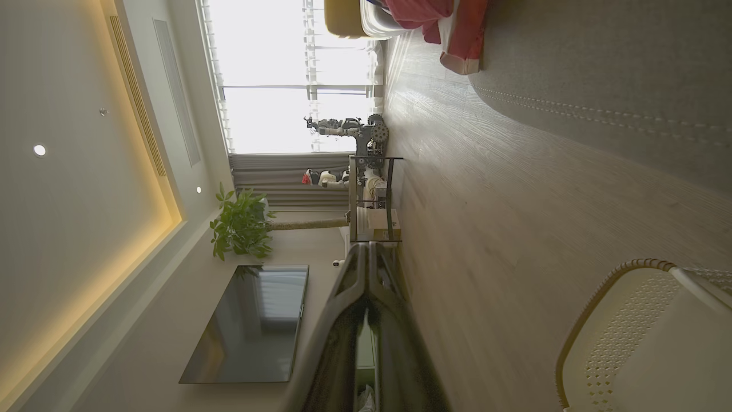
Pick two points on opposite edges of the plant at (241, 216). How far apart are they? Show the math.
Physical size ~ 95.0 cm
Endpoints: (239, 254), (243, 188)
Apparent size = sqrt((243 - 239)**2 + (254 - 188)**2) = 66 px
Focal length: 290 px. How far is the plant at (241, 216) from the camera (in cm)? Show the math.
Distance = focal length * physical size / apparent size = 290 * 95.0 / 66 = 417.4 cm
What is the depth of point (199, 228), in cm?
398.9
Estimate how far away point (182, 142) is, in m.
3.73
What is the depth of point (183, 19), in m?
3.51
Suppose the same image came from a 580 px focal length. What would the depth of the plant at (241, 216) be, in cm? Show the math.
Distance = focal length * physical size / apparent size = 580 * 95.0 / 66 = 834.8 cm
